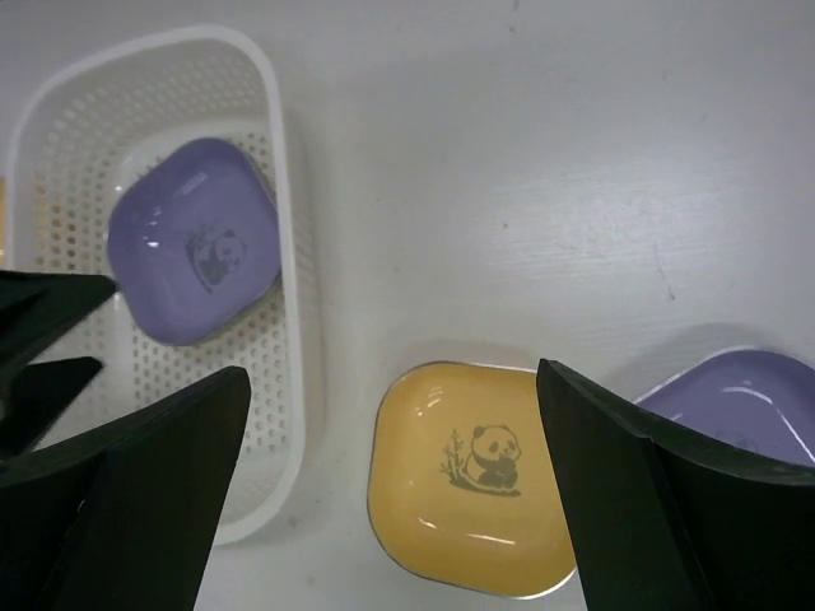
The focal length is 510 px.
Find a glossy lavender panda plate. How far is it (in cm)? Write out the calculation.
Location: (194, 236)
Endpoints: (123, 295), (265, 189)
Span in pixels = √((265 - 123)² + (295 - 189)²) = 177 px
Actual span ≈ 13.7 cm
Depth = focal length · actual span / span in pixels = 510 · 13.7 / 177 = 39.5 cm
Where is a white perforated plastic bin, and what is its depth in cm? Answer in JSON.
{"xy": [106, 120], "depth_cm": 42.0}
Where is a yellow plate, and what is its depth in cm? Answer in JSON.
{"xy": [465, 509], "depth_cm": 35.4}
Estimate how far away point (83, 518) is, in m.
0.074
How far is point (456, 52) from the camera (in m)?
0.392
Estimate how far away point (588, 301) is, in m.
0.348
